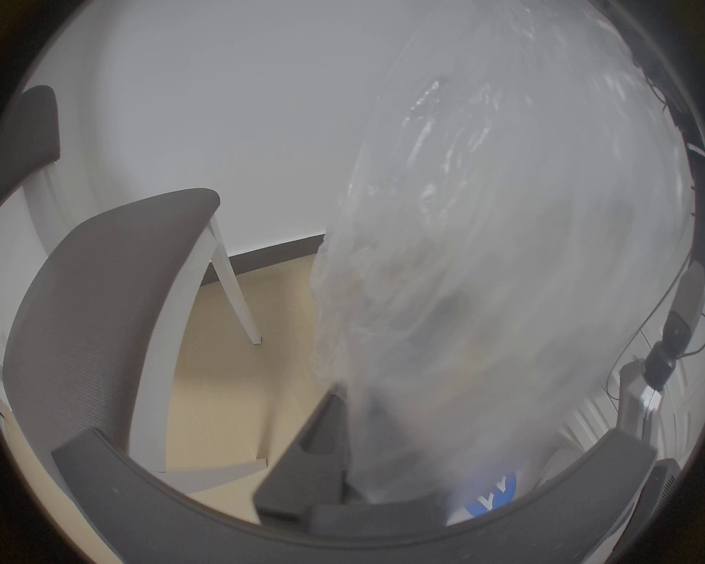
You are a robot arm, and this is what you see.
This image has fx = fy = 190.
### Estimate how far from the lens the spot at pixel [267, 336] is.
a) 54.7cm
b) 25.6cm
a

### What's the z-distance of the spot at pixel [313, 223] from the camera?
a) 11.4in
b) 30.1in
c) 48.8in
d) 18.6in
b

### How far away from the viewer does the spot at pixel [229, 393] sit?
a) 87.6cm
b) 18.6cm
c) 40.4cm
c

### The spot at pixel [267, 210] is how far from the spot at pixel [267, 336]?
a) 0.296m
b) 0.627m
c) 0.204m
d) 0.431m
d

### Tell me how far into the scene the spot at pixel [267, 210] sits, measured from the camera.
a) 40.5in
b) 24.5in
b

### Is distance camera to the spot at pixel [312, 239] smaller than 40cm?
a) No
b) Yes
a

